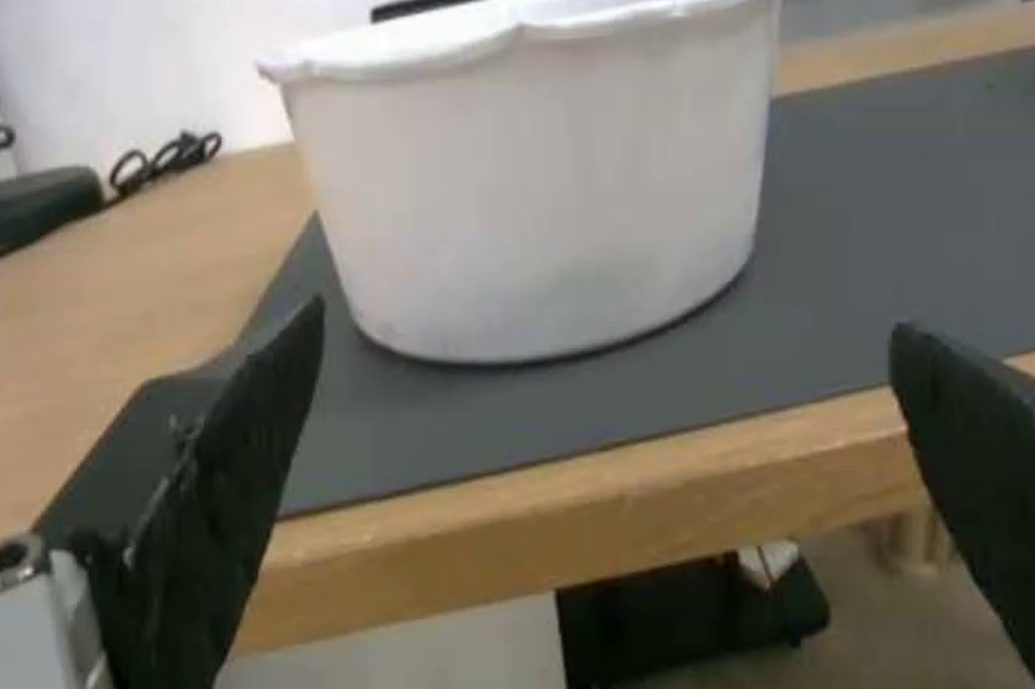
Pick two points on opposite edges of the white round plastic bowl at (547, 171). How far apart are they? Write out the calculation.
Actual size ≈ 18.8 cm
Edge pixels: (321, 221), (765, 125)
Size in the image = √((765 - 321)² + (221 - 125)²) = 454 px
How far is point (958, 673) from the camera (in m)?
1.14
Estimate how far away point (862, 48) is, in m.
0.74
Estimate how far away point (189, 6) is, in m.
0.80
